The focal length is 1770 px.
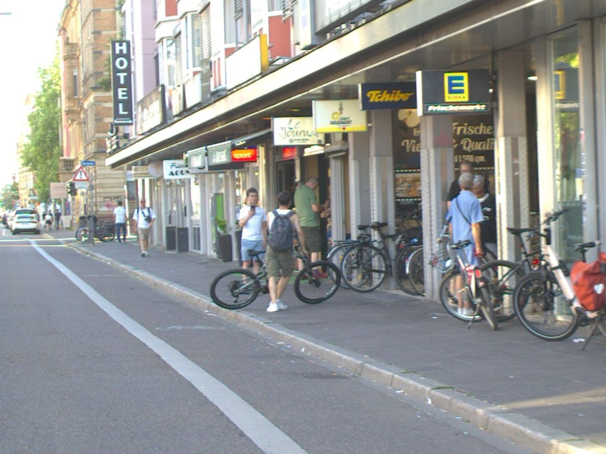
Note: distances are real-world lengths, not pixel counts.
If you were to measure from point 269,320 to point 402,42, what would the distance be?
432 cm

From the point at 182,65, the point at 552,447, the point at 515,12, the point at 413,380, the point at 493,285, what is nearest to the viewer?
the point at 552,447

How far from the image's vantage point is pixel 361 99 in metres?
26.8

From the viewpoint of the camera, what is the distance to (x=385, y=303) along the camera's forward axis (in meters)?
24.7

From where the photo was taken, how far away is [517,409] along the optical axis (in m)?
12.2

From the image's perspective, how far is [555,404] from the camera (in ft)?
40.6

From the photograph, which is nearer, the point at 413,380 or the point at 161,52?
the point at 413,380

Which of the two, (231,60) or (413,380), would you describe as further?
(231,60)

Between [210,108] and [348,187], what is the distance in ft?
40.3

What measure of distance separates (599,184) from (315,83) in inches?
428

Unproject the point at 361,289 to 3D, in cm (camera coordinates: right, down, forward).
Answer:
(91, 97, 2769)

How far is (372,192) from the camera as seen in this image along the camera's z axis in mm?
28430

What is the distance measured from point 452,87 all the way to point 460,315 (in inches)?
103

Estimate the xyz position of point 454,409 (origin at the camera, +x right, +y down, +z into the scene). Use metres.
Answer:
(1.10, 1.32, 12.94)

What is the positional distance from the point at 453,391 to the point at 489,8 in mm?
5079

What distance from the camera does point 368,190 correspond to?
93.3 ft

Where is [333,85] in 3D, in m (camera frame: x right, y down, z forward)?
(0.44, -2.05, 25.97)

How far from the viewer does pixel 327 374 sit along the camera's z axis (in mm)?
16131

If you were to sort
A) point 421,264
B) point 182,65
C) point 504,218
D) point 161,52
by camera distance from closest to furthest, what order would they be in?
point 504,218, point 421,264, point 182,65, point 161,52

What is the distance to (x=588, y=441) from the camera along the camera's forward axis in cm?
1057

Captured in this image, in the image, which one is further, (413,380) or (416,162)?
(416,162)

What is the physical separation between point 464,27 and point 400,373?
4756mm

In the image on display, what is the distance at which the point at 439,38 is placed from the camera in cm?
1933
